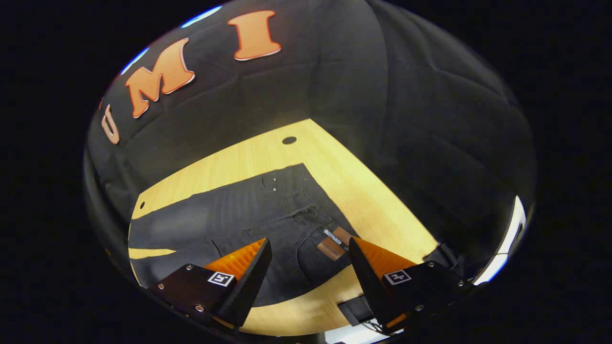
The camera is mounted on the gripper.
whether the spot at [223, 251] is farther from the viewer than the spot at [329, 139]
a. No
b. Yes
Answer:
a
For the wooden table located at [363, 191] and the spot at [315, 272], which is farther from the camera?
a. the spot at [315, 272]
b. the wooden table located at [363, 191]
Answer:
b
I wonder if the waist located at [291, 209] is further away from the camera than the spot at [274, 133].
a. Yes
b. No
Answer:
b
